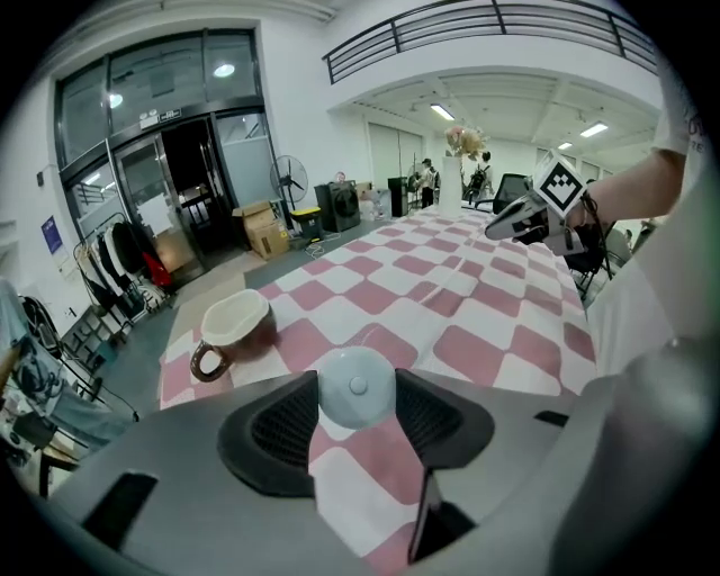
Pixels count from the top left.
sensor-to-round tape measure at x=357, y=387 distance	0.09 m
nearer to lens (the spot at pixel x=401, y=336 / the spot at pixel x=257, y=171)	the spot at pixel x=401, y=336
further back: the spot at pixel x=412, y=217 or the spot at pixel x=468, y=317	the spot at pixel x=412, y=217
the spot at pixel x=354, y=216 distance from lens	3.10 m
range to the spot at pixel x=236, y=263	2.44 m
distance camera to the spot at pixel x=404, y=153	4.49 m
